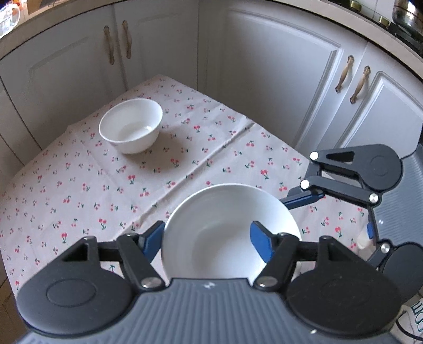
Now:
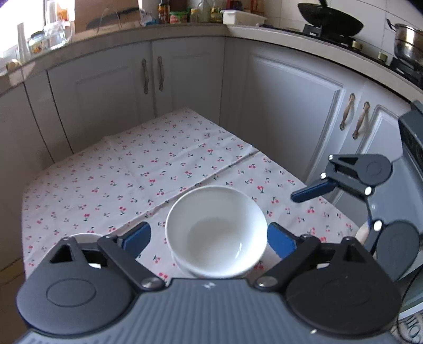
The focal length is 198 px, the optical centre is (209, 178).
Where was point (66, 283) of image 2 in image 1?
on the gripper
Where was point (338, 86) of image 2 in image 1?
[335, 47]
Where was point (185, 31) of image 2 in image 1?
out of view
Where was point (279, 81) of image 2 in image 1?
[262, 38]
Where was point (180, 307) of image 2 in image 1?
on the gripper
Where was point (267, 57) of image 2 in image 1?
[250, 11]
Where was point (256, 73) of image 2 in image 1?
[235, 29]
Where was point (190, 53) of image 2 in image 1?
[157, 12]
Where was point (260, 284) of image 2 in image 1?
on the gripper
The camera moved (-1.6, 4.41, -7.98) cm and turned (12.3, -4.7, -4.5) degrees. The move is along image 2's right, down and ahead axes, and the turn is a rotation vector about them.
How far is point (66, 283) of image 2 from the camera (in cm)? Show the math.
Same point in image 1: it moves with the camera, so can't triangulate
Estimated depth ~ 4.8 cm
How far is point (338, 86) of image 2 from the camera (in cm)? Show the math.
Same point in image 1: (335, 47)
Lens distortion: too large to triangulate
Estimated depth ~ 52.3 cm
